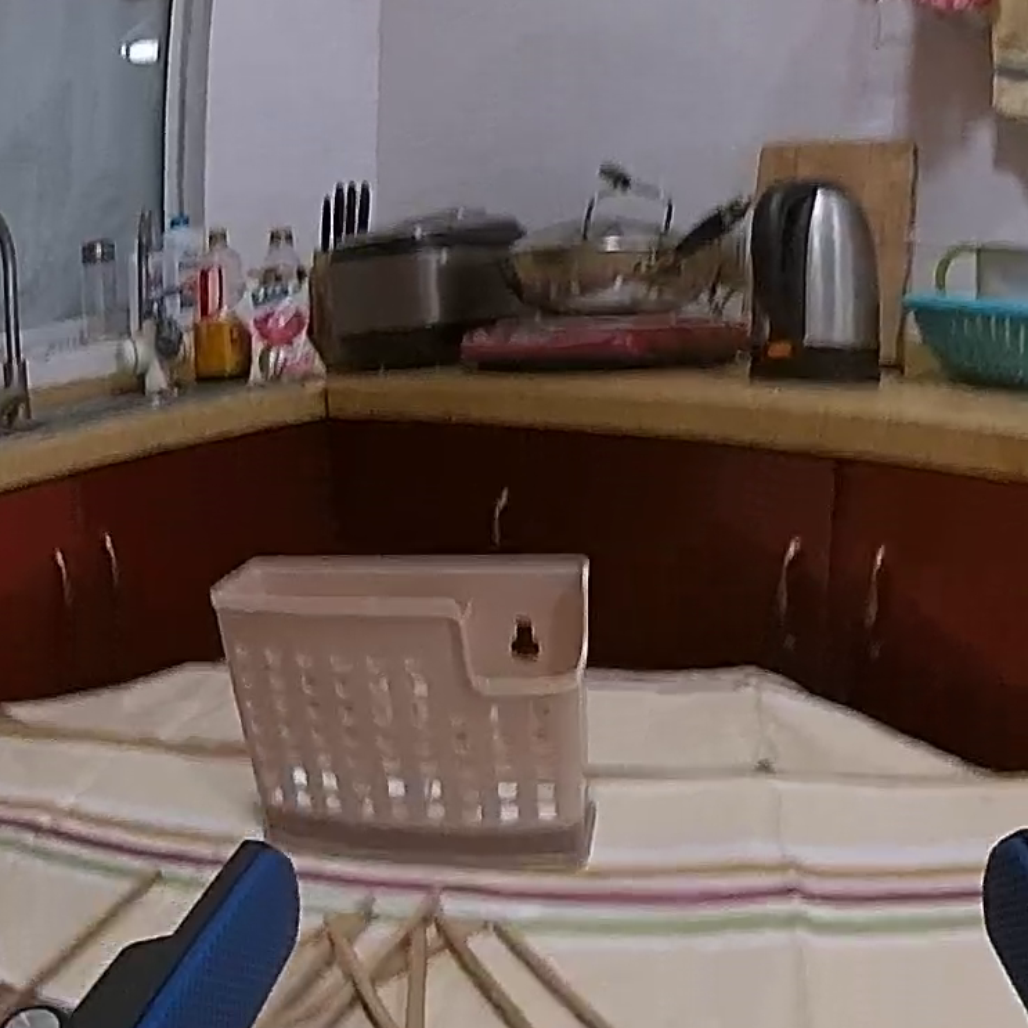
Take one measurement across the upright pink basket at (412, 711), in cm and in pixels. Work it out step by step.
Real size ≈ 15.5 cm
Opposite edges: (402, 556), (404, 855)
Size in the image = √((404 − 402)² + (855 − 556)²) = 299 px
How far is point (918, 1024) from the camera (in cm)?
30.8
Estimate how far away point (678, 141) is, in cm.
127.0
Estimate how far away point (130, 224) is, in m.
1.364
